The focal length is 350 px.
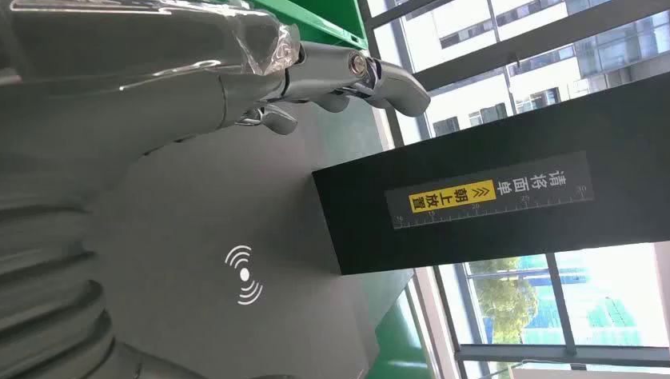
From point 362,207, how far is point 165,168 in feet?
0.754

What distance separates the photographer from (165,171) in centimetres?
26.1

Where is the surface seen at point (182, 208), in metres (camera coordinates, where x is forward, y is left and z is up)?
(0.266, 0.118, -0.015)

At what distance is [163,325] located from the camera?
0.231 meters

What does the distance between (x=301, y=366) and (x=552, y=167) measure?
31.4cm

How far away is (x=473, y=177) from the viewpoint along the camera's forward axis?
0.357 meters

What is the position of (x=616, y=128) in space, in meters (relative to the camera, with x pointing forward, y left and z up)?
(0.297, -0.247, 0.054)

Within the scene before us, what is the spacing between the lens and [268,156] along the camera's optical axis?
15.01 inches

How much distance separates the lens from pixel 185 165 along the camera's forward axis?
278 millimetres

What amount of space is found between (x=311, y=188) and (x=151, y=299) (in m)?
0.248

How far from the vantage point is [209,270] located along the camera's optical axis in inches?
10.84

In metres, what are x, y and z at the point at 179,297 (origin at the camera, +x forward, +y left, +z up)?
(0.246, 0.112, -0.078)

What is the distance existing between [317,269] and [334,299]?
0.051 meters

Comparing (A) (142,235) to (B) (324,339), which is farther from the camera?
(B) (324,339)

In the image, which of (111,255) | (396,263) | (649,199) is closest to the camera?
(111,255)

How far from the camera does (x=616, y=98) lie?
0.294 metres

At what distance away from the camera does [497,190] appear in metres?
0.348

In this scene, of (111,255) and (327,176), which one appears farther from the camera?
(327,176)

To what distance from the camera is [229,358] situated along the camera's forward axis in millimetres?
272

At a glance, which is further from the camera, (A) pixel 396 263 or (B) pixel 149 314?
(A) pixel 396 263

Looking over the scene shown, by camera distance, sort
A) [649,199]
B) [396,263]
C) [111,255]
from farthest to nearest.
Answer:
1. [396,263]
2. [649,199]
3. [111,255]

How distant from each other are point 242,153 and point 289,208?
8.6cm
